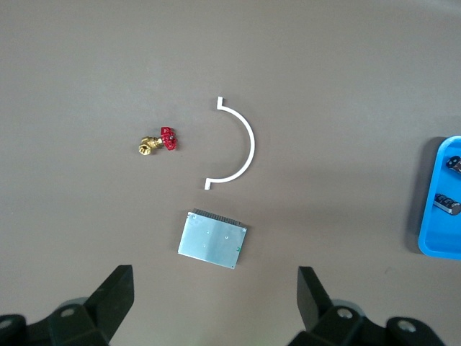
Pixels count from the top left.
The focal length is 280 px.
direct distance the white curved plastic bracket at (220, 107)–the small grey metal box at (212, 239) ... 28.2 cm.
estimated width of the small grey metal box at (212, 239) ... 12.8 cm.
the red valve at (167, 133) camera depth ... 57.1 cm.
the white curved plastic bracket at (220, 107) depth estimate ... 58.3 cm.
